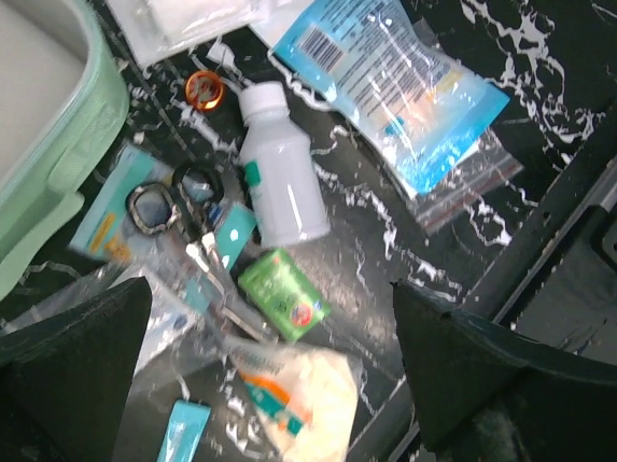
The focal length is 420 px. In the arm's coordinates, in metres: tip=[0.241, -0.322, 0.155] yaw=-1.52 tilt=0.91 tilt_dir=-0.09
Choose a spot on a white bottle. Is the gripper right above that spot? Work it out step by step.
White bottle: pixel (279, 183)
Going straight down, the gripper lands at: (235, 268)
Error right in the image ≈ 0.023 m
Error up in the image ≈ 0.053 m
Image right, in the arm's axes = (cos(yaw), sin(yaw)) = (cos(-1.52), sin(-1.52)) = (0.051, -0.999)
Image up, in the arm's axes = (-sin(yaw), cos(yaw)) = (0.999, 0.051)
Move = error right × image right + error up × image up = 0.023 × (0.051, -0.999) + 0.053 × (0.999, 0.051) = (0.054, -0.020) m
New position = tip + move = (0.241, -0.322) + (0.054, -0.020) = (0.295, -0.342) m
Length of the move = √(0.054² + (-0.020)²) = 0.058 m
Lined up (within 0.02 m)? 0.058 ≥ 0.02, so no
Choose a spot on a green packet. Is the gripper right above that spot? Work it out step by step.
Green packet: pixel (284, 292)
Going straight down, the gripper lands at: (235, 268)
Error right in the image ≈ 0.032 m
Error up in the image ≈ -0.015 m
Image right, in the arm's axes = (cos(yaw), sin(yaw)) = (cos(-1.52), sin(-1.52)) = (0.051, -0.999)
Image up, in the arm's axes = (-sin(yaw), cos(yaw)) = (0.999, 0.051)
Move = error right × image right + error up × image up = 0.032 × (0.051, -0.999) + (-0.015) × (0.999, 0.051) = (-0.013, -0.033) m
New position = tip + move = (0.241, -0.322) + (-0.013, -0.033) = (0.228, -0.355) m
Length of the move = √((-0.013)² + (-0.033)²) = 0.035 m
Lined up (within 0.02 m)? 0.035 ≥ 0.02, so no
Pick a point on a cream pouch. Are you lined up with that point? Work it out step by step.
Cream pouch: pixel (305, 403)
Going straight down, the gripper lands at: (235, 268)
Error right in the image ≈ 0.047 m
Error up in the image ≈ -0.091 m
Image right, in the arm's axes = (cos(yaw), sin(yaw)) = (cos(-1.52), sin(-1.52)) = (0.051, -0.999)
Image up, in the arm's axes = (-sin(yaw), cos(yaw)) = (0.999, 0.051)
Move = error right × image right + error up × image up = 0.047 × (0.051, -0.999) + (-0.091) × (0.999, 0.051) = (-0.089, -0.052) m
New position = tip + move = (0.241, -0.322) + (-0.089, -0.052) = (0.152, -0.374) m
Length of the move = √((-0.089)² + (-0.052)²) = 0.103 m
Lined up (within 0.02 m)? 0.103 ≥ 0.02, so no
